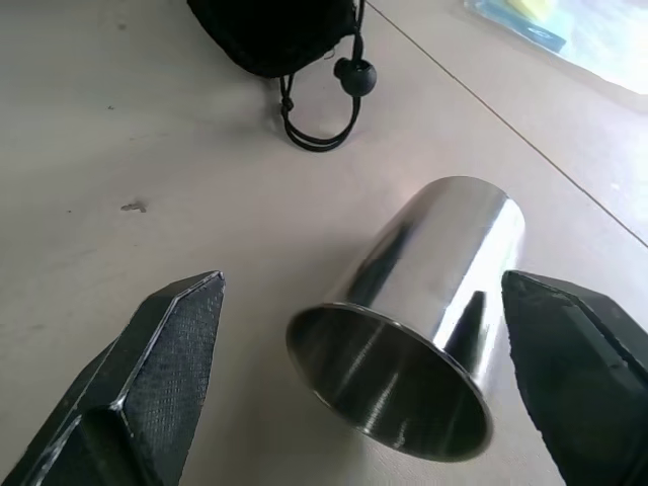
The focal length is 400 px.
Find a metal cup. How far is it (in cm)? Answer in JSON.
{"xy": [410, 324], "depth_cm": 8.9}
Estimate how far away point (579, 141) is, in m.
0.257
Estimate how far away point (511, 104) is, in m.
0.262
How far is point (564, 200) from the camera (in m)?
0.219
